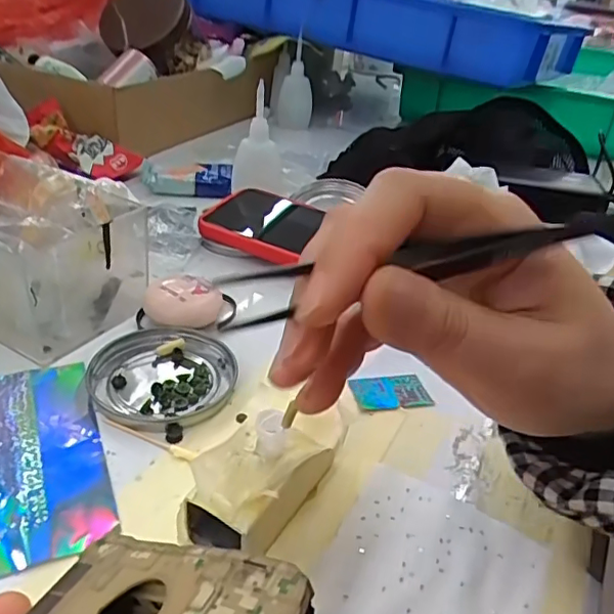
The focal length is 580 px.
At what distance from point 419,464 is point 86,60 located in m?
0.634

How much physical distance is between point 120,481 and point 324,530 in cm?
9.7

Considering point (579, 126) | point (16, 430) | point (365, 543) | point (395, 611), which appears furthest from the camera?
point (579, 126)

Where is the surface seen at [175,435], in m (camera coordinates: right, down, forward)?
(-0.066, 0.064, 0.290)

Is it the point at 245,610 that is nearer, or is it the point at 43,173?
the point at 245,610

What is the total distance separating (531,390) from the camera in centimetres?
16.1

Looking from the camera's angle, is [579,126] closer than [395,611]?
No

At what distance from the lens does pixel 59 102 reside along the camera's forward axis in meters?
0.569

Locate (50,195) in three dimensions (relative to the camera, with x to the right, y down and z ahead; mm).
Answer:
(-164, -71, 373)

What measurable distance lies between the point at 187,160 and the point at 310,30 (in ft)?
0.775

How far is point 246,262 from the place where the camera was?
44.6cm

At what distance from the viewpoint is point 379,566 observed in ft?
0.801

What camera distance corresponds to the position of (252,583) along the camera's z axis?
14.5 centimetres

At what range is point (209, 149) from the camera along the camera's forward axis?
2.189 ft

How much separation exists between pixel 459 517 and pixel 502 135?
20.30 inches

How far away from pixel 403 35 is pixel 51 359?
1.528 ft

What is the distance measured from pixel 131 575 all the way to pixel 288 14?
697mm

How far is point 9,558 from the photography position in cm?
23.1

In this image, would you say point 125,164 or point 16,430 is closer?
point 16,430

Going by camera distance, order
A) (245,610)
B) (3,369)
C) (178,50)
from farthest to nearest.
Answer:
(178,50) > (3,369) > (245,610)

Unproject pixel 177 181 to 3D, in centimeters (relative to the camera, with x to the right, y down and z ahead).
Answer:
(-11.8, -11.5, 53.2)

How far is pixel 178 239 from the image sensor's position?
458 millimetres

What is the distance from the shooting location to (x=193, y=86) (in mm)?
658
